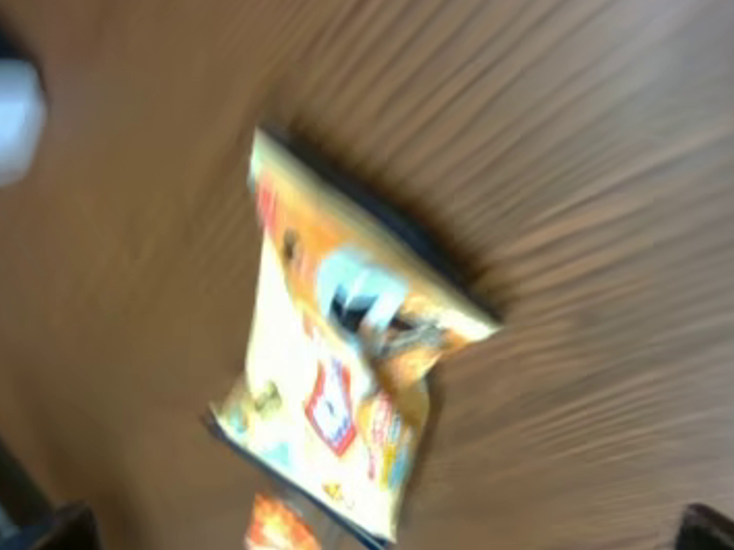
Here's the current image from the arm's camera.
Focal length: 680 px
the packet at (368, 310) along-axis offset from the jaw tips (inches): 9
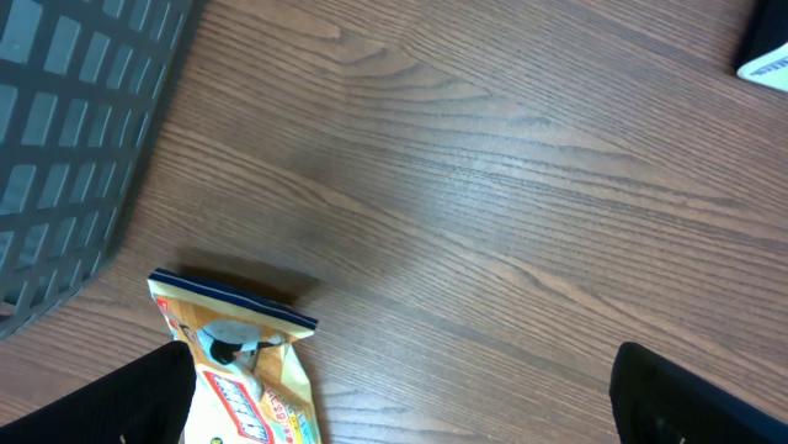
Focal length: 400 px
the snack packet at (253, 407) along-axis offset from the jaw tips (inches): 6
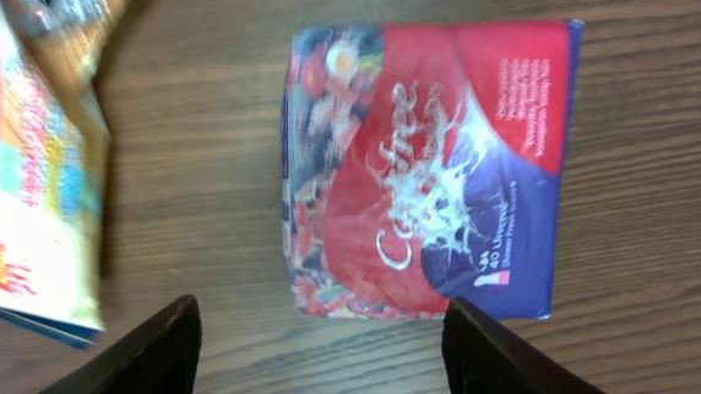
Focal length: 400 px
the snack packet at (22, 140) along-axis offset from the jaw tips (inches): 4
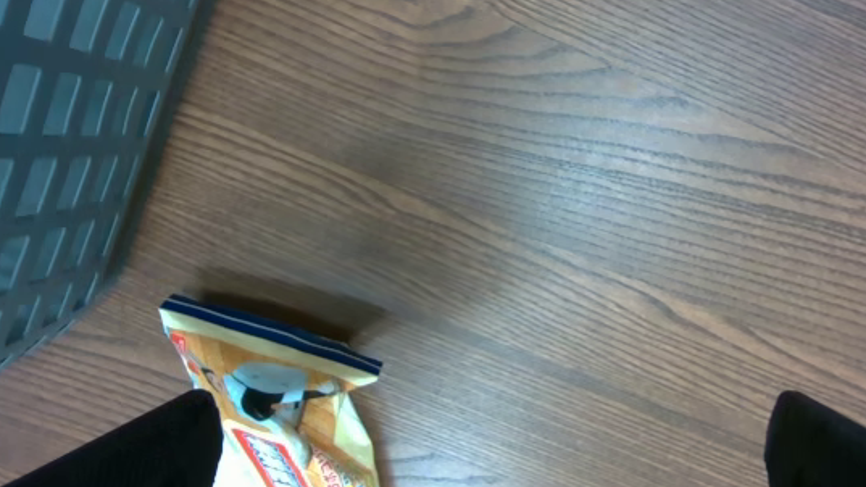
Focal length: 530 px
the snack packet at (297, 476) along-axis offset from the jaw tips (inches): 6
